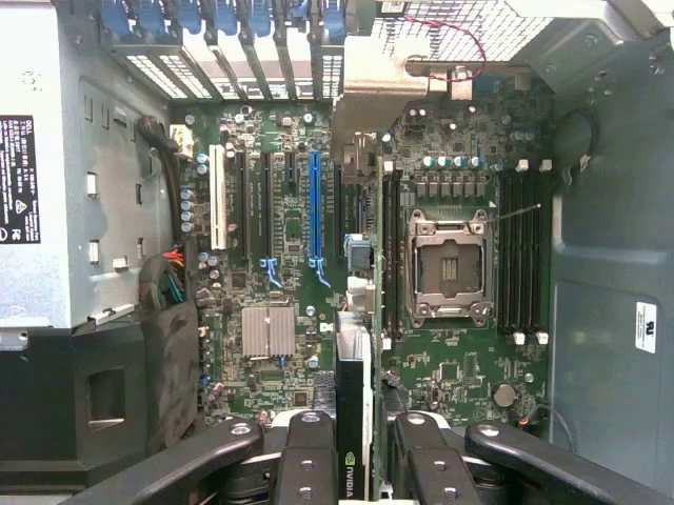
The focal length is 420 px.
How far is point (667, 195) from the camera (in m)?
0.237
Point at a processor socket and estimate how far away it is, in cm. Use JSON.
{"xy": [448, 253], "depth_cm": 36.0}
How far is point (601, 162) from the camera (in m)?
0.299
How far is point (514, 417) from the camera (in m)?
0.372
